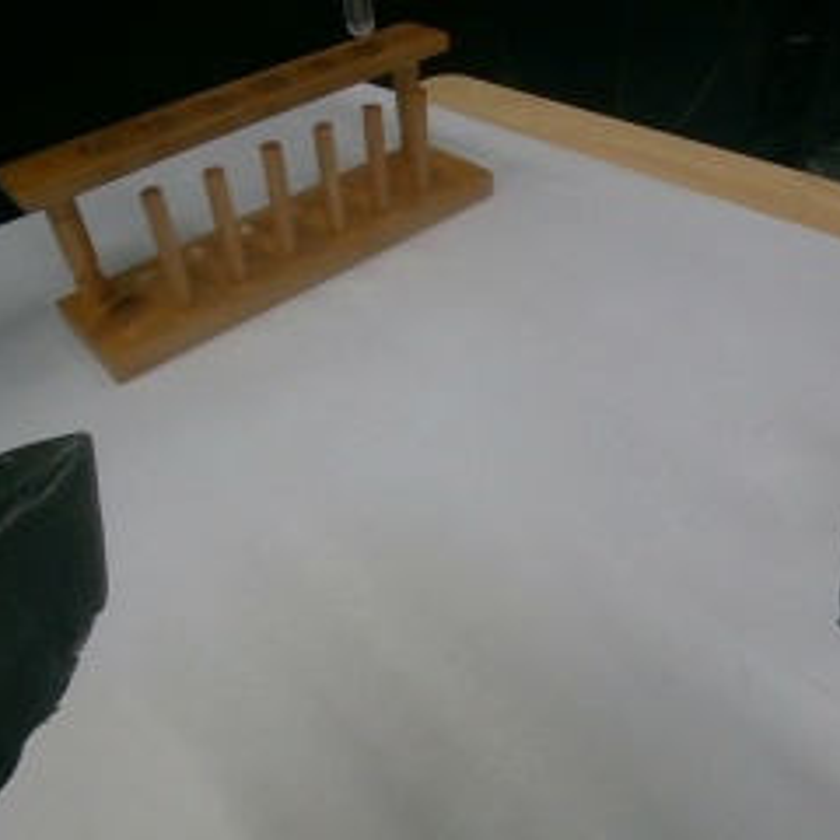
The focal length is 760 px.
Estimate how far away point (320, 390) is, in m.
0.33
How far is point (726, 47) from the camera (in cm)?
136.3
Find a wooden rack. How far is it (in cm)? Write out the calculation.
Position in the image: (218, 278)
Edges: (72, 269), (425, 98)
Apparent size = √((425 - 72)² + (269 - 98)²) = 392 px
Actual size ≈ 20.8 cm
Distance = focal length · actual size / apparent size = 760 · 20.8 / 392 = 40.3 cm
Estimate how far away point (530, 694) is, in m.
0.22
